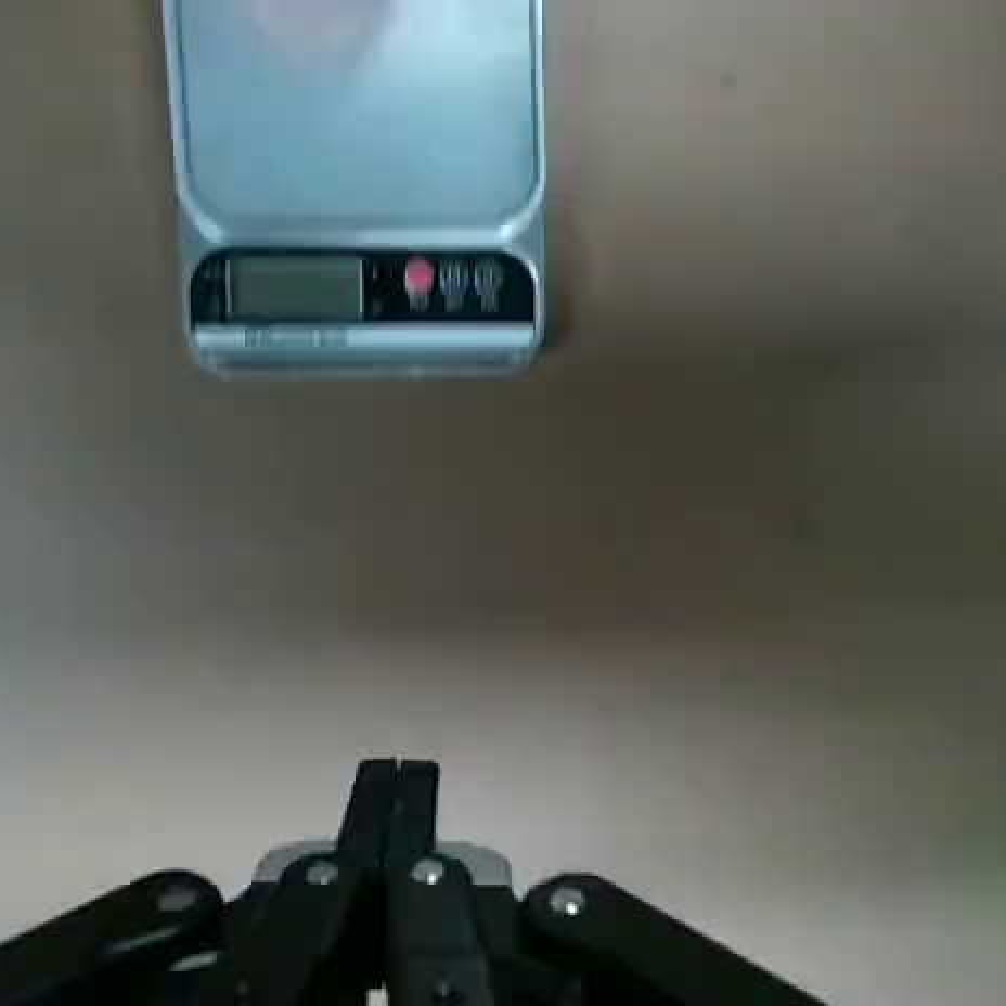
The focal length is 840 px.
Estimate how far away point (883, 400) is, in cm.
39.8
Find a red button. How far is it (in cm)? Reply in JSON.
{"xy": [421, 276], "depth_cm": 35.0}
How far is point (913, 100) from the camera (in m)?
0.381
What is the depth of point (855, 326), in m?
0.392
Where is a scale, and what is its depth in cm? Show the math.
Position in the image: (358, 139)
Edge pixels: (176, 187), (545, 187)
Size in the image = 545 − 176 = 369 px
Real size ≈ 14.4 cm
Distance = focal length × real size / size in the image = 840 × 14.4 / 369 = 32.8 cm
